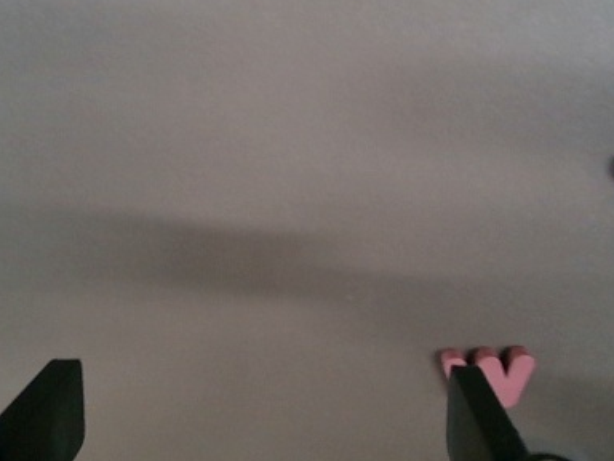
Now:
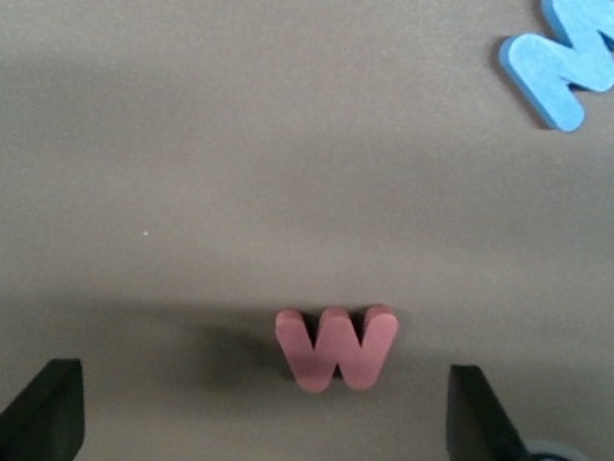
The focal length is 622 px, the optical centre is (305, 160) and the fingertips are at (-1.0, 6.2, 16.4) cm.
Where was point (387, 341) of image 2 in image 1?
[527, 373]
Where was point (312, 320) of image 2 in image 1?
[468, 357]
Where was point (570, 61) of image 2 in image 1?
out of view
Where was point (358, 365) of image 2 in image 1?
[505, 391]
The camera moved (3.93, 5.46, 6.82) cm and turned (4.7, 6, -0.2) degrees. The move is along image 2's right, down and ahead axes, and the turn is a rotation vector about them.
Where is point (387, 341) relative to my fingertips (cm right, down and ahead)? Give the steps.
In image 1: (527, 373)
Lens distortion: small
Without the rotation = (527, 373) rotated by (-4.7, -6, 0.2) degrees = (461, 425)
Disparity in y = 425 − 341 = 84 px
Pixels from centre = 425 − 160 = 265 px
Depth = (focal length × move down − pixels from centre × move ahead) / disparity = (622 × 5.46 − 265 × 6.82) / 84 = (3396.12 − 1807.3) / 84 = 1588.82 / 84 = 18.9 cm
Right of the camera = (x − centre x) × depth / focal length = (387 − 305) × 18.9 / 622 = 2.5 cm
Down from the camera = (y − centre y) × depth / focal length = (341 − 160) × 18.9 / 622 = 5.5 cm
Offset = (right, down, depth) − fingertips = (2.5, 5.5, 18.9) − (-1.0, 6.2, 16.4) = (3.5, -0.7, 2.5) cm
If I closed now, would that point be between the fingertips? no
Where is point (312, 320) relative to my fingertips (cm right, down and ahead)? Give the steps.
In image 1: (468, 357)
Lens distortion: small
Without the rotation = (468, 357) rotated by (-4.7, -6, 0.2) degrees = (403, 410)
Disparity in x = 403 − 312 = 91 px
Pixels from centre = 403 − 305 = 98 px
Depth = (focal length × move right − pixels from centre × move ahead) / disparity = (622 × 3.93 − 98 × 6.82) / 91 = (2444.46 − 668.36) / 91 = 1776.1 / 91 = 19.5 cm
Right of the camera = (x − centre x) × depth / focal length = (312 − 305) × 19.5 / 622 = 0.2 cm
Down from the camera = (y − centre y) × depth / focal length = (320 − 160) × 19.5 / 622 = 5.0 cm
Offset = (right, down, depth) − fingertips = (0.2, 5.0, 19.5) − (-1.0, 6.2, 16.4) = (1.2, -1.2, 3.1) cm
If I closed now, would that point be between the fingertips? no
